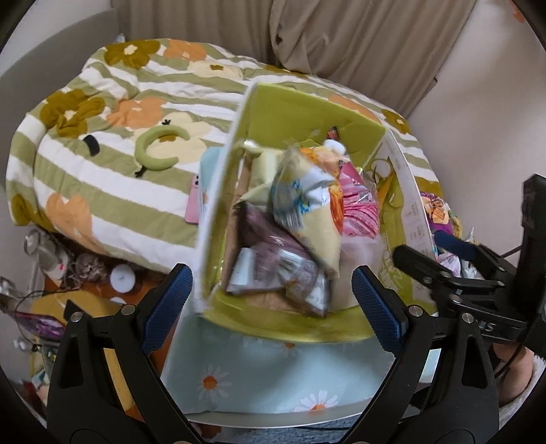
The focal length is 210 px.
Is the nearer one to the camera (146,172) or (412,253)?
(412,253)

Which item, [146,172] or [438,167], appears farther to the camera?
[438,167]

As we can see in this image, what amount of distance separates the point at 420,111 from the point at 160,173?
5.097 feet

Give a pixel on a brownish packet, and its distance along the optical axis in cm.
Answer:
[273,269], 19.6 cm

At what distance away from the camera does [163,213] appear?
47.6 centimetres

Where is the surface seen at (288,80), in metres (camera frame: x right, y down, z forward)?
(0.073, -0.625, 0.881)

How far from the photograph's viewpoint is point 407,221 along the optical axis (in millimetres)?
254

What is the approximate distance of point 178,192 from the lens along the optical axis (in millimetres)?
508

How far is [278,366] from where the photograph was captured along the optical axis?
8.18 inches

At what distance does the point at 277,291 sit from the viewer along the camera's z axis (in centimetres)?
19.9

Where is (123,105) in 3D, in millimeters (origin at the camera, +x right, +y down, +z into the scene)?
(-586, -408, 596)

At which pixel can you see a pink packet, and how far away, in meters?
(359, 211), 0.247 meters

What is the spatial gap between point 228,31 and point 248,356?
4.711ft

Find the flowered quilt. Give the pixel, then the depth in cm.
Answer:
[112, 143], 50.5 cm

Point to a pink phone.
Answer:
(193, 201)

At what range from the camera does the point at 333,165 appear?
26.9 centimetres

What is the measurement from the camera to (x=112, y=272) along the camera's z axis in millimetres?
714

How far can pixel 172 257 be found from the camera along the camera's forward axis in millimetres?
459

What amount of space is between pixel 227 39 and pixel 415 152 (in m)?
1.255

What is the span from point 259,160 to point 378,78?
1.373 m

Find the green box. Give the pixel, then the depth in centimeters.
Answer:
(300,105), 30.4 centimeters

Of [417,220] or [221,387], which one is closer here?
[221,387]
